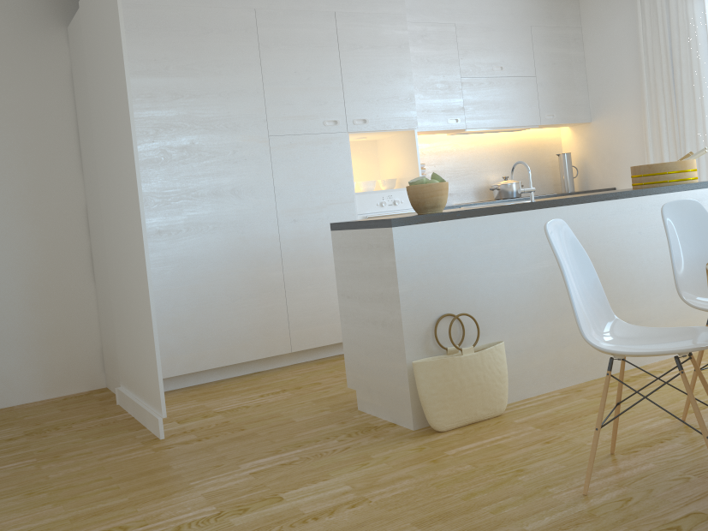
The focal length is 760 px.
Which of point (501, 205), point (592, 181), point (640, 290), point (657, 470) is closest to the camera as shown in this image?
point (657, 470)

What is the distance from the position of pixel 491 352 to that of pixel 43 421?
259 cm

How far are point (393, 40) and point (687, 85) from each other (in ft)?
7.53

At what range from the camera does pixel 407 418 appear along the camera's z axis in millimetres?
3460

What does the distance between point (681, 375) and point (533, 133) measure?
4.77 meters

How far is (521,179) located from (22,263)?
165 inches

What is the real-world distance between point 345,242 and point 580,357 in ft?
4.42

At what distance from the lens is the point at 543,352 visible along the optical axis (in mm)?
3796

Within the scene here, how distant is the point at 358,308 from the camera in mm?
3738

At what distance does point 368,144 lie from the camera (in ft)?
19.8

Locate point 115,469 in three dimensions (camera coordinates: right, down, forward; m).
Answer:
(-1.03, 0.88, 3.34)

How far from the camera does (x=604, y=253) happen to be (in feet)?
13.1

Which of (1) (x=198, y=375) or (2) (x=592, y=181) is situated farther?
(2) (x=592, y=181)

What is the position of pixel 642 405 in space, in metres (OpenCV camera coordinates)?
(1.29, 0.62, 3.43)

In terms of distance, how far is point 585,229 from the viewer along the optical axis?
12.9 ft

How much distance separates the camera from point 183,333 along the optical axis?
475 centimetres

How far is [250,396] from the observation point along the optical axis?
14.5ft

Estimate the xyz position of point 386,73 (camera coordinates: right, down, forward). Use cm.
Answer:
(24, -140, 543)

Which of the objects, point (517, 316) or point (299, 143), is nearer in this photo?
point (517, 316)

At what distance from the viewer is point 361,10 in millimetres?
5321

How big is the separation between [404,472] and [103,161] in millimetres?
2525

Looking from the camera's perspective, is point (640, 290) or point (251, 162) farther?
point (251, 162)

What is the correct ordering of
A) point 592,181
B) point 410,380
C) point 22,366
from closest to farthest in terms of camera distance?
point 410,380, point 22,366, point 592,181
